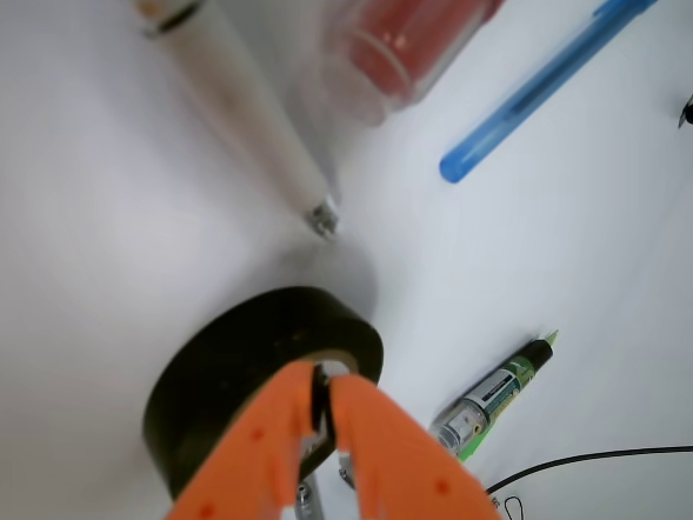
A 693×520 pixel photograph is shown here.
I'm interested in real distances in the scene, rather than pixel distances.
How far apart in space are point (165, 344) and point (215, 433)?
22 millimetres

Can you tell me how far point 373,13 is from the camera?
6.7cm

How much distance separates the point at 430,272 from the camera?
0.147 meters

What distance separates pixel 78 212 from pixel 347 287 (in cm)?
7.1

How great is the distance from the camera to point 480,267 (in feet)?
0.578

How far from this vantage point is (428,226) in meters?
0.133

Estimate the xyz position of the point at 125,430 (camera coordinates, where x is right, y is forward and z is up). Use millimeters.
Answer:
(-48, 89, -37)

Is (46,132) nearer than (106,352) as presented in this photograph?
Yes

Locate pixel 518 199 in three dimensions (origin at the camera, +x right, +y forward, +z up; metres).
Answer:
(0.073, 0.169, 0.026)

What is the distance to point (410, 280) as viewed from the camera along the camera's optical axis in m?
0.141

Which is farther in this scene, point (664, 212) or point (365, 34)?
point (664, 212)

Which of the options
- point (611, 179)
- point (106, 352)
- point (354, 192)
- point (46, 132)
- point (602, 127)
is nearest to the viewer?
point (46, 132)

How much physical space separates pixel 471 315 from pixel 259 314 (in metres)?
0.134

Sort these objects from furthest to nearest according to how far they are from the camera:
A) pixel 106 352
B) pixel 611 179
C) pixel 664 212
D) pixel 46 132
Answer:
1. pixel 664 212
2. pixel 611 179
3. pixel 106 352
4. pixel 46 132

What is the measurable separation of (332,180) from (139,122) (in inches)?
1.67

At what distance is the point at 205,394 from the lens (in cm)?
8.3

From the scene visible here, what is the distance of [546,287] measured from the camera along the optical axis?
26.1 cm

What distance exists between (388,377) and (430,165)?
0.301 feet

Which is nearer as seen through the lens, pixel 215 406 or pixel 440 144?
pixel 215 406

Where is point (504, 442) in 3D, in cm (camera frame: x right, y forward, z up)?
(17.6, 43.6, -20.5)

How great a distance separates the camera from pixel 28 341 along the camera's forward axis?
68 millimetres

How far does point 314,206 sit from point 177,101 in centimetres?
2.9

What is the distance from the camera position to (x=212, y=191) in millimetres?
77
